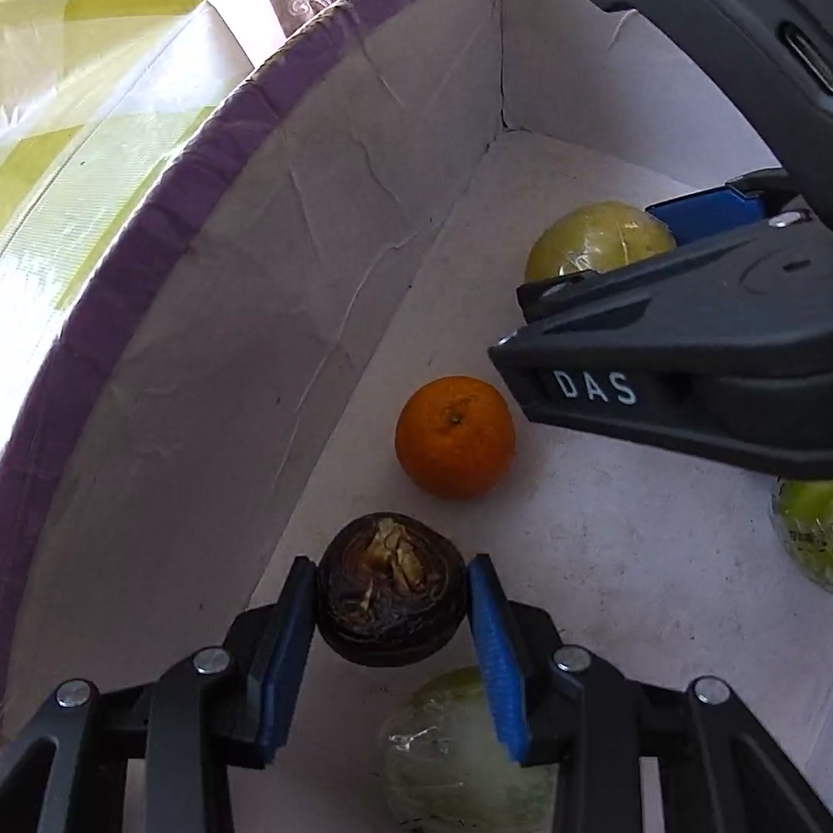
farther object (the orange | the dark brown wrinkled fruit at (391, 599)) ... The orange.
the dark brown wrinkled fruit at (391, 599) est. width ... 4 centimeters.
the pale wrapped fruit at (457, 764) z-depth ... 11 centimeters.
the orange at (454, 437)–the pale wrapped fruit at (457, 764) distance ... 9 centimeters.
